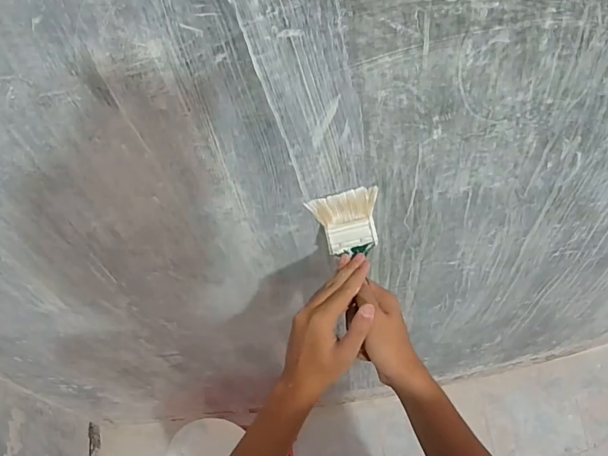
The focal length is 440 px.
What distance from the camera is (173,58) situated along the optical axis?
0.343m

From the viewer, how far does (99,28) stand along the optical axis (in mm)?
302

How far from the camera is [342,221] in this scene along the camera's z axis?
0.548 meters

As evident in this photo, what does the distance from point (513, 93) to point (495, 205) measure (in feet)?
0.665

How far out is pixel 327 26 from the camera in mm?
338

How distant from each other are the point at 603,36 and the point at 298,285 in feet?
1.838

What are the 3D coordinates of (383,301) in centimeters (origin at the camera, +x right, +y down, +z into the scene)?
(9.3, 8.5, 49.6)

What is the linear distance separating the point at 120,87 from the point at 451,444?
19.69 inches

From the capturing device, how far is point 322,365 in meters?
0.475

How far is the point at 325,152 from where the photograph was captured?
0.464 meters

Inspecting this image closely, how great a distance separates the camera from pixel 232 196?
19.66 inches

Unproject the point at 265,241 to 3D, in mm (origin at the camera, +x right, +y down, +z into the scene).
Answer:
(-52, 18, 585)

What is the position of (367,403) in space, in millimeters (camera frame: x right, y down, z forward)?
(221, 597, 1403)

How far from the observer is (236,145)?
43.8cm

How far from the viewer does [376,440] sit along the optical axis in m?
1.352

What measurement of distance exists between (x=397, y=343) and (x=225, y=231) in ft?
0.830

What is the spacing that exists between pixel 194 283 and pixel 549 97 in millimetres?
549
